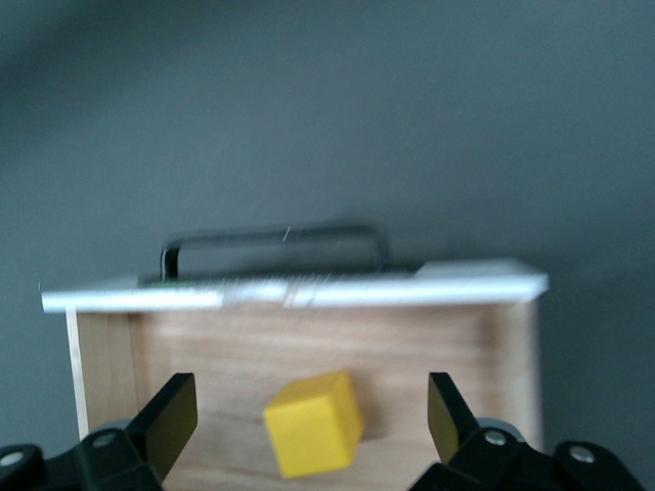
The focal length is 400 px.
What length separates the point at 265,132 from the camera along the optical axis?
397 mm

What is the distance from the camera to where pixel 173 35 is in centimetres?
40.1

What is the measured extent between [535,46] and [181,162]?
356 mm

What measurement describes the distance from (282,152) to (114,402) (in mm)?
265

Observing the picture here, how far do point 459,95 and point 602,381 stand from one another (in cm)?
30.1

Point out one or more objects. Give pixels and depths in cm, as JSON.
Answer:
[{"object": "block", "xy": [312, 423], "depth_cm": 25.4}]

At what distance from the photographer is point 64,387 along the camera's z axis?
1.614ft

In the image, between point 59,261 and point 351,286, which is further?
point 59,261

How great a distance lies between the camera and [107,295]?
0.261 metres

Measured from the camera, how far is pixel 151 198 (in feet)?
1.417

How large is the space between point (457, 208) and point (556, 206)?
3.40 inches

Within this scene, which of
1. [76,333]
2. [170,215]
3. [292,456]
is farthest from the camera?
[170,215]

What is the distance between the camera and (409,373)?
0.290 metres

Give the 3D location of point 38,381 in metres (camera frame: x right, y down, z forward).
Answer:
(-0.371, 0.170, 0.498)

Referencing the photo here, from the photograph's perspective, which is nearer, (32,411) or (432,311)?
(432,311)

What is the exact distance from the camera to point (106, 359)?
0.305m

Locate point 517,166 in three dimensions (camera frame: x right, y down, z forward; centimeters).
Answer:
(17.0, -7.4, 35.8)

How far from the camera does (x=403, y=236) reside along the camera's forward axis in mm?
387
